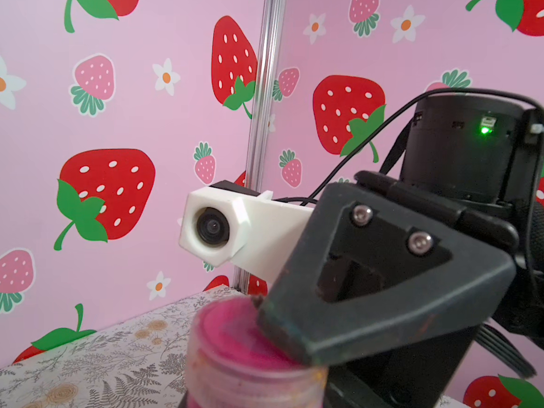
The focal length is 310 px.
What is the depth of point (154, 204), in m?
0.685
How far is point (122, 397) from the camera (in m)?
0.495
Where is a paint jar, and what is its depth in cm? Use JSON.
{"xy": [254, 395], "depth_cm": 6.4}
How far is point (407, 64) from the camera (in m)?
0.621
